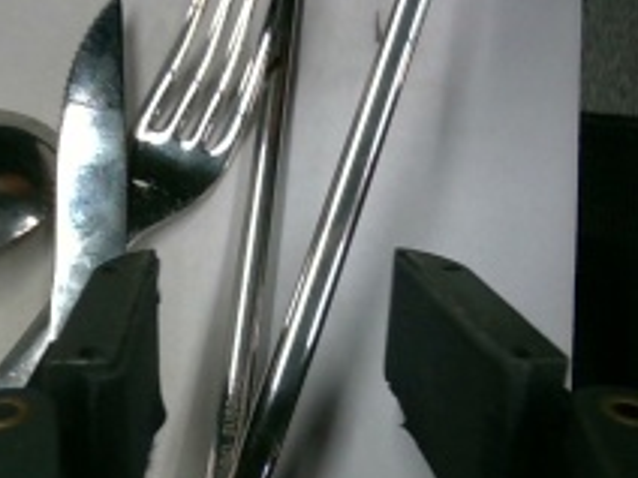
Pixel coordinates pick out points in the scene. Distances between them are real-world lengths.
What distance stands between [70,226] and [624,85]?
99.8cm

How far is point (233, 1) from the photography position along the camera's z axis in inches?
6.32

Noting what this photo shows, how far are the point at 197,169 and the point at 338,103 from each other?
36 mm

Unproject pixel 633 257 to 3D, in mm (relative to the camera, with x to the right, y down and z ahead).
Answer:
(103, 6, 235)

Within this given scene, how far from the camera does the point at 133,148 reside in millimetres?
139

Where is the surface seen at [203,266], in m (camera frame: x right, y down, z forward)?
(-0.024, 0.006, 0.133)

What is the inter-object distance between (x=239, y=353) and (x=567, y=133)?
0.285 feet

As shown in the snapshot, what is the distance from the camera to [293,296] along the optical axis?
0.432 feet

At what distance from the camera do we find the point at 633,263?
0.233m

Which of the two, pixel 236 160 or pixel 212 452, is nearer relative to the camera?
pixel 212 452

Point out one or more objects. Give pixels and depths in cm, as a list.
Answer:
- fork (197, 121): 14.4 cm
- table knife (85, 181): 13.1 cm

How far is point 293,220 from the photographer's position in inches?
5.46

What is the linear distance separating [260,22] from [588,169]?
199 millimetres

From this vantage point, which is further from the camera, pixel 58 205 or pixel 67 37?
pixel 67 37

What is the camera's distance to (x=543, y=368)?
0.071 meters

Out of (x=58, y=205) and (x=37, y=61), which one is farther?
(x=37, y=61)

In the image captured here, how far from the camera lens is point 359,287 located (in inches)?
5.27

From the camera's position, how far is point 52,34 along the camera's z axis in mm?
154
